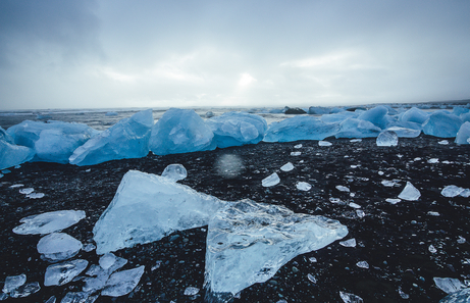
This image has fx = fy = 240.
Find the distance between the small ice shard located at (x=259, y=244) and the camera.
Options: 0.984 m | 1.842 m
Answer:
0.984 m
